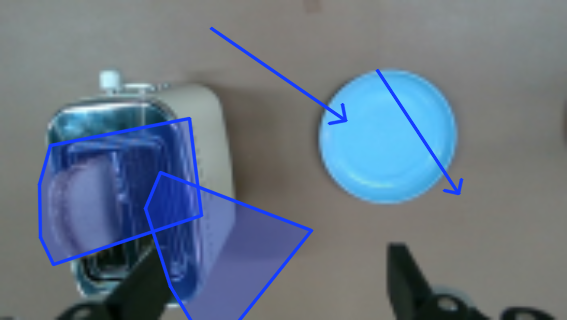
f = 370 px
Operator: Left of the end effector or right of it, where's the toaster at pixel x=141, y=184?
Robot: Left
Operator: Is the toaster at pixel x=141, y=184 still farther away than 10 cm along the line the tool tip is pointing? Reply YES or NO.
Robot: YES
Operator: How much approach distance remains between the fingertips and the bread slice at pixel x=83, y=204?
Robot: Roughly 20.3 cm
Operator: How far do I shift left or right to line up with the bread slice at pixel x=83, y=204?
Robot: 21.7 cm to the left
